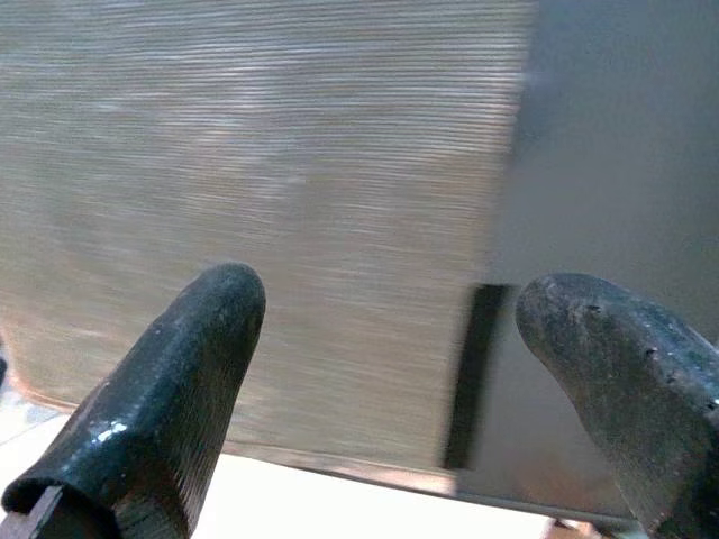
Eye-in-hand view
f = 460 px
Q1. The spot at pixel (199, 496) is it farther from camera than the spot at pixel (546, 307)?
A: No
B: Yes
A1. A

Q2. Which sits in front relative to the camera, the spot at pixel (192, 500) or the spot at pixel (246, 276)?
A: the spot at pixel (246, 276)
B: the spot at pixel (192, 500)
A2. B

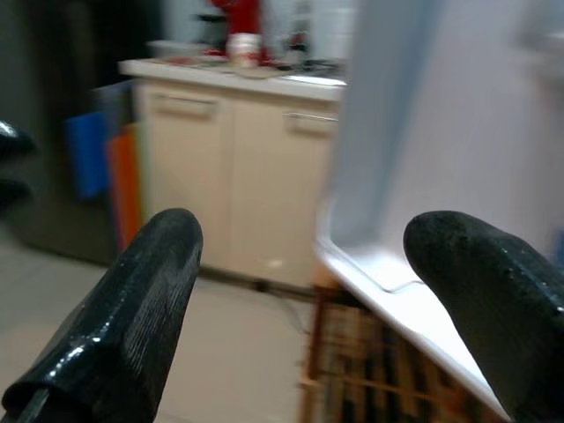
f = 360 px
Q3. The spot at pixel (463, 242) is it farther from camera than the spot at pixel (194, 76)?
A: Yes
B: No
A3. B

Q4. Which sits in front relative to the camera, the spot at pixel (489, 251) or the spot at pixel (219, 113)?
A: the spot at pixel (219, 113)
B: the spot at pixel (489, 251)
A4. B

